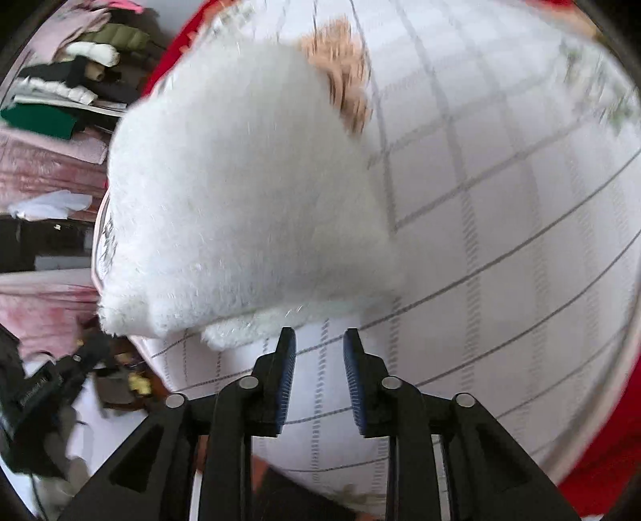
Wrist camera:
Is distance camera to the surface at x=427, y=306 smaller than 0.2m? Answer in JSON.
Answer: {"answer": true}
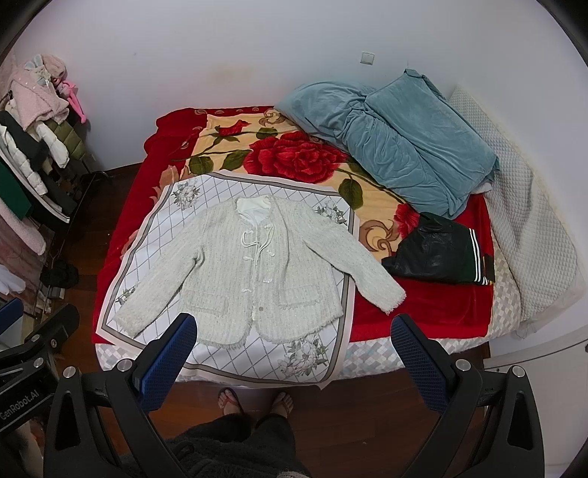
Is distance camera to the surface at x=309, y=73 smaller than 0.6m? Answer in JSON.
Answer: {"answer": false}
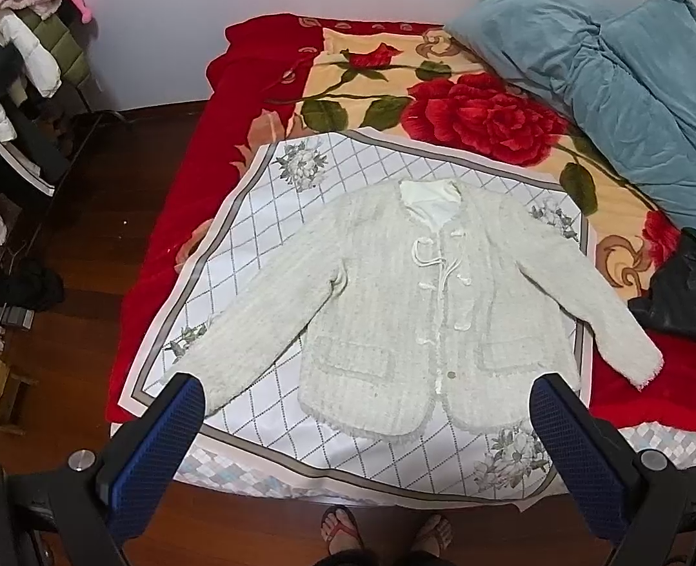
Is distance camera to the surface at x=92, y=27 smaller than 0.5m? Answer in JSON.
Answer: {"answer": false}
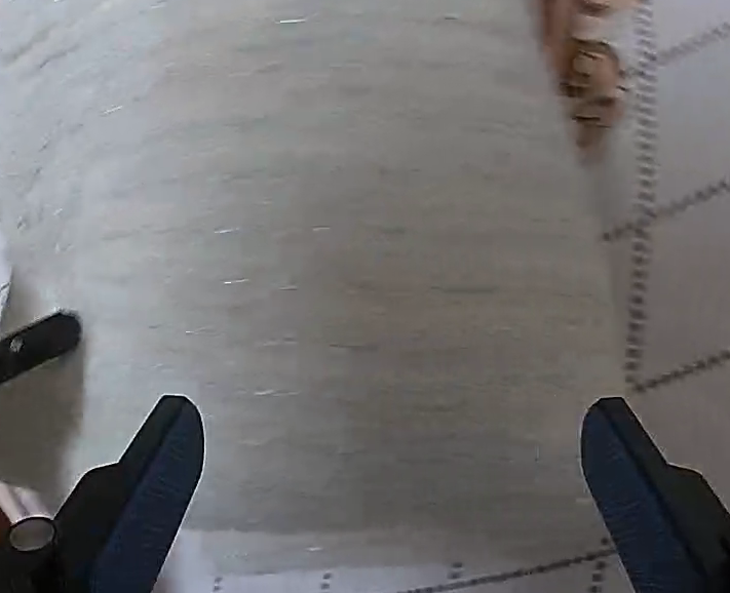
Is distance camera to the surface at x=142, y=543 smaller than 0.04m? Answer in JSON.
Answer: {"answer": false}
